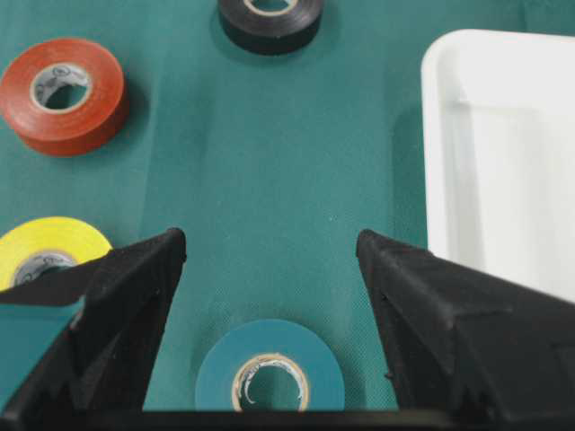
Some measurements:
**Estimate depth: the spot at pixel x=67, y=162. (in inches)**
13.6 in

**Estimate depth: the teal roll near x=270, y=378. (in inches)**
11.6 in

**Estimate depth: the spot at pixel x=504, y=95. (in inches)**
14.2 in

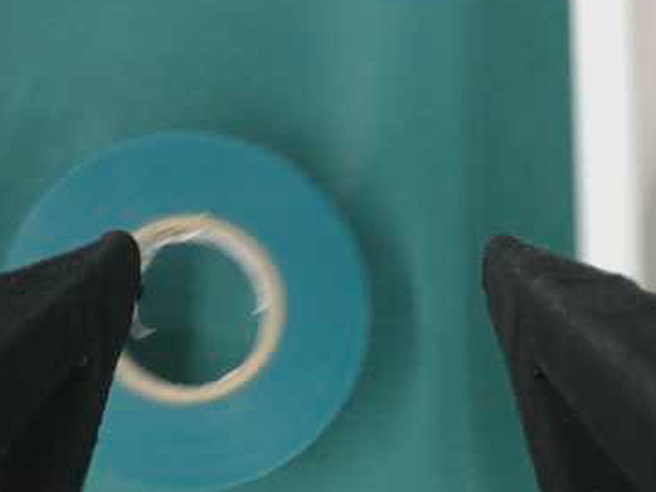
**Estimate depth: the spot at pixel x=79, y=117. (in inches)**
9.9 in

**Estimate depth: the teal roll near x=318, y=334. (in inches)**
9.2 in

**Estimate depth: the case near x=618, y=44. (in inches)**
8.6 in

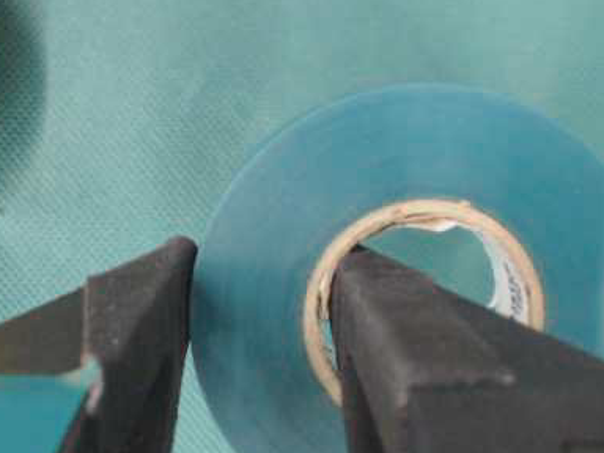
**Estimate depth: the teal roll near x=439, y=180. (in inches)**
6.3 in

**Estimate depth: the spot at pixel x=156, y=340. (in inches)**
4.7 in

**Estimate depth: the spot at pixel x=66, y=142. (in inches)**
8.4 in

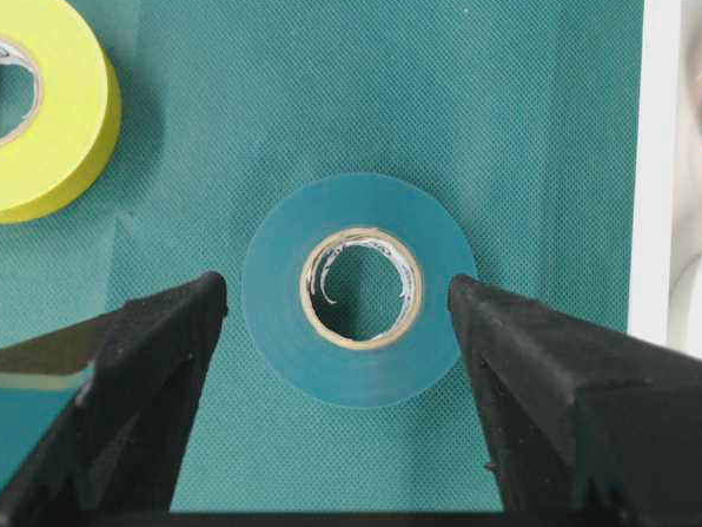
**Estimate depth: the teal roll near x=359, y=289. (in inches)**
9.7 in

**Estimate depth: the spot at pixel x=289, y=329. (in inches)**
8.9 in

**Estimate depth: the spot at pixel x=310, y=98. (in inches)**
10.0 in

